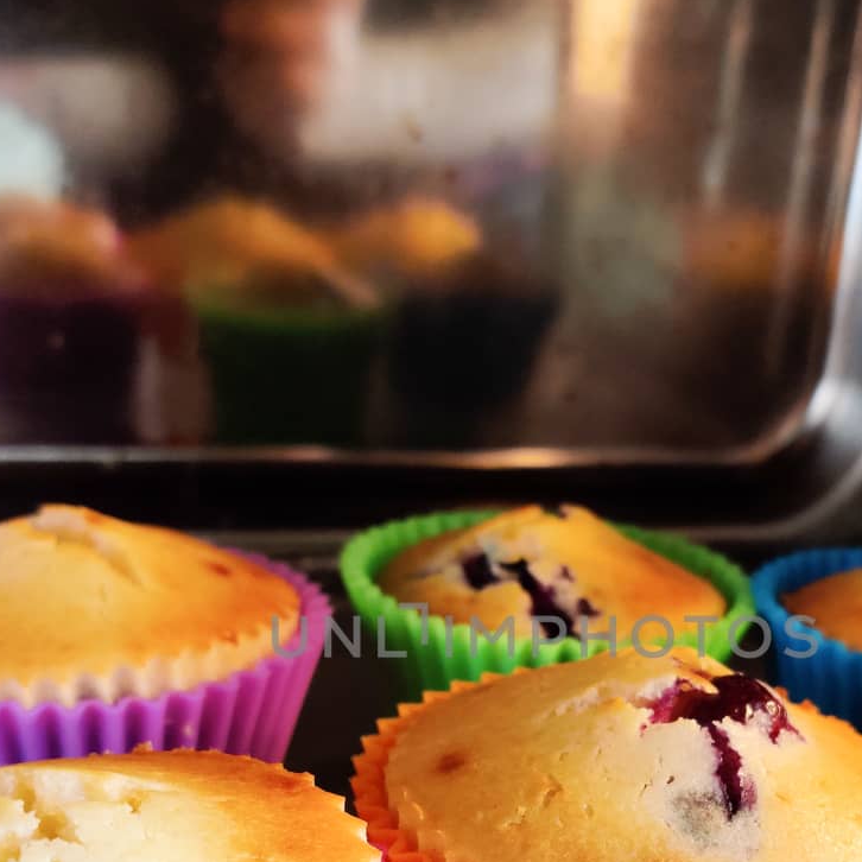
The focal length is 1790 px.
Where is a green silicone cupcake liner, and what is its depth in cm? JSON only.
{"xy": [505, 654], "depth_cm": 28.4}
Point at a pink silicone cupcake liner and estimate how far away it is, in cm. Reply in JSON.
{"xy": [84, 722], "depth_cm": 25.6}
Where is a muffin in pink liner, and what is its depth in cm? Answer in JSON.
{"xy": [81, 648], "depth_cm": 25.9}
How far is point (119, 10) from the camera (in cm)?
31.2
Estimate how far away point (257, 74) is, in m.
0.323
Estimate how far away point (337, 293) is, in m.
0.346
